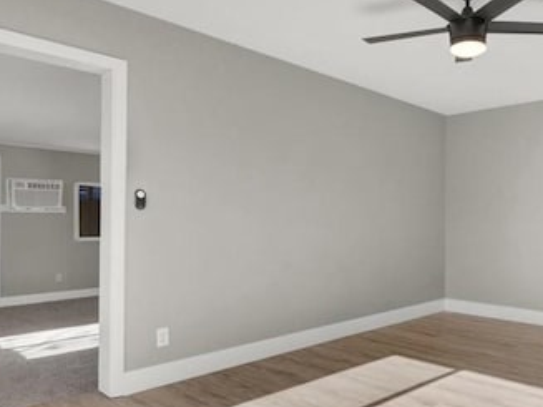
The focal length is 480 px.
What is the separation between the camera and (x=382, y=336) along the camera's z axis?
16.0ft

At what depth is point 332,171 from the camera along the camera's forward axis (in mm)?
4953

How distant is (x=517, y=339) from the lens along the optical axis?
448 cm

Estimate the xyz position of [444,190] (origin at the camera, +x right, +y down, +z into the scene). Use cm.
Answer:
(236, -18, 622)

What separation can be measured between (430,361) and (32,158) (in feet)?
24.2

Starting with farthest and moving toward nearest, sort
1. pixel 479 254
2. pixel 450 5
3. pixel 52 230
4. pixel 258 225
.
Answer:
pixel 52 230 > pixel 479 254 > pixel 258 225 > pixel 450 5

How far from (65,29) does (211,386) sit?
2.59 m

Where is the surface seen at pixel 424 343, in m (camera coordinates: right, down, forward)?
(1.53, 1.40, 4.54)

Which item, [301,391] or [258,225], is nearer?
[301,391]

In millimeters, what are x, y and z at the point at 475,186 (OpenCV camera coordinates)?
(2653, -222, 5860)

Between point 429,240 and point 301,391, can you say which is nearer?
point 301,391

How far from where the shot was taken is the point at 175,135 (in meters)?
3.87

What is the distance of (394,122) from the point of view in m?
5.60

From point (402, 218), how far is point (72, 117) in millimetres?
4236

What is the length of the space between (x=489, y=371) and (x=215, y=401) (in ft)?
6.97

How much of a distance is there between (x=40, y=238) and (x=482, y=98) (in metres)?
7.33

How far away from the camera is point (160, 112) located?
3807 millimetres

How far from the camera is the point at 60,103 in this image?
237 inches

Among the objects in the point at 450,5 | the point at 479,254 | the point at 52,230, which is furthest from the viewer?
the point at 52,230

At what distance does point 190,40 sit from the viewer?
3986mm

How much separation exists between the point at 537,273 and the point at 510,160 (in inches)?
55.8

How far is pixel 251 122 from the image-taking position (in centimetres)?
431

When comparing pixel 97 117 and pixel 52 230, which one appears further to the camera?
pixel 52 230
